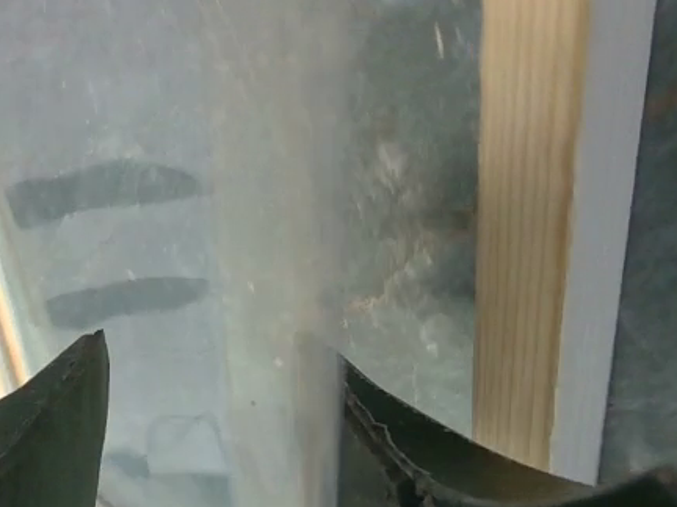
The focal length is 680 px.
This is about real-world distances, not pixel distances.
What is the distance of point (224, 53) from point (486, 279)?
0.288ft

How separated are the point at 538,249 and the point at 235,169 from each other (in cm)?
8.9

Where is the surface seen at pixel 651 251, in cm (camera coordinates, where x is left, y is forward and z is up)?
(-4.9, 12.1, 0.0)

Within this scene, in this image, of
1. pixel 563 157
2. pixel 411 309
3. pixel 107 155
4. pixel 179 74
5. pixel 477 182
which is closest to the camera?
pixel 563 157

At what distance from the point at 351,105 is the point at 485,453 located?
8.7 centimetres

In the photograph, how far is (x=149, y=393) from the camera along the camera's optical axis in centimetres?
27.3

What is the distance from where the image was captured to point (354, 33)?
0.471 ft

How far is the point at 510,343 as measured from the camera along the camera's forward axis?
135mm

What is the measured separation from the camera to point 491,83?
12.2 centimetres

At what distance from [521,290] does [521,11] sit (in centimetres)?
4.7

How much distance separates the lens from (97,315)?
11.21 inches

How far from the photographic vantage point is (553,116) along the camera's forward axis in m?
0.114

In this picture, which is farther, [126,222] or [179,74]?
[126,222]

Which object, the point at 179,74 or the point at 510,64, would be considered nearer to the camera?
the point at 510,64

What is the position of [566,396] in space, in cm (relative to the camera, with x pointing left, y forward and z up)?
(-4.0, 13.2, -2.6)

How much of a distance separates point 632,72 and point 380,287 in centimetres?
7.2

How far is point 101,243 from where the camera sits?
0.844ft

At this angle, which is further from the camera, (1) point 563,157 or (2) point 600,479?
(2) point 600,479

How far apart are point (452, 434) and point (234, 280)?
12.0cm

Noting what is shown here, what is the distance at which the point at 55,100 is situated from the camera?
9.56 inches

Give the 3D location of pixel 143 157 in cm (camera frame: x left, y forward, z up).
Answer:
(6.4, 21.5, 3.2)

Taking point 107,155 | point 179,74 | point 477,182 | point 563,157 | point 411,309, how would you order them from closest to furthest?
1. point 563,157
2. point 477,182
3. point 411,309
4. point 179,74
5. point 107,155

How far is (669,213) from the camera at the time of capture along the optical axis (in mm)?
117
